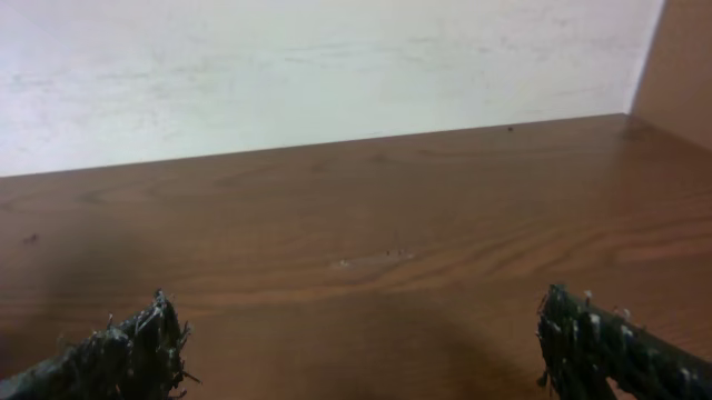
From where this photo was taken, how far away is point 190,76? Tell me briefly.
Depth: 0.529 m.
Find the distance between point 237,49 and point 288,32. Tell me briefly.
Just about 0.078 m.
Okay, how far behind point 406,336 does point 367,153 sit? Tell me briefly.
About 0.282 m.
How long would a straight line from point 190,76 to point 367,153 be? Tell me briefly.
Around 0.286 m, point to point.
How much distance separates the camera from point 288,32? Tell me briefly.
0.514 m.
